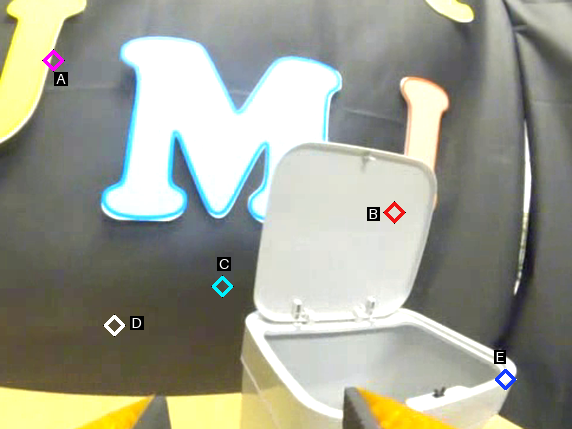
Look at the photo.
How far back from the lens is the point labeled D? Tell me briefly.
56.4 cm.

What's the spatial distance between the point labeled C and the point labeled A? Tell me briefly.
Close to 51.8 cm.

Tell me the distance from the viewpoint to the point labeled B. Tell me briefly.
Looks like 42.1 cm.

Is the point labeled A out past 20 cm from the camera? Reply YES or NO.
YES.

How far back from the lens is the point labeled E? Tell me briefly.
It's 25.3 cm away.

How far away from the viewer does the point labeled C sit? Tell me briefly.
About 63.6 cm.

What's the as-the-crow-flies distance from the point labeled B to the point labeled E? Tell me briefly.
Around 24.0 cm, point to point.

